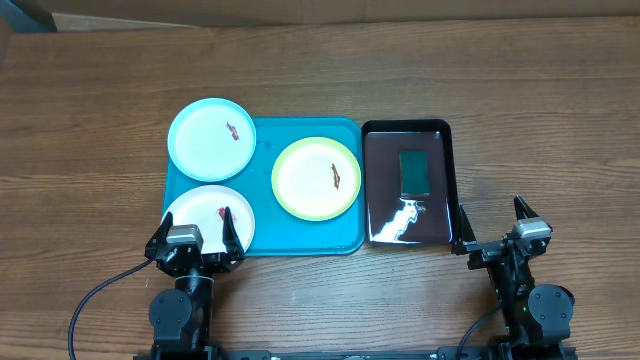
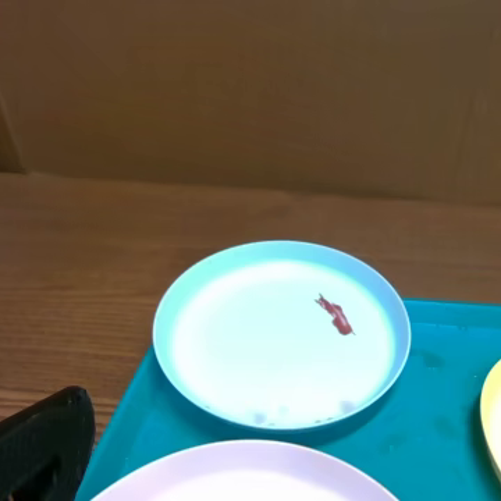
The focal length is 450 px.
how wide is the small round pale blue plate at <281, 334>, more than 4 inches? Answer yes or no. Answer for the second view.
yes
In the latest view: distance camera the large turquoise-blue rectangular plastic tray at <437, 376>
12.9 inches
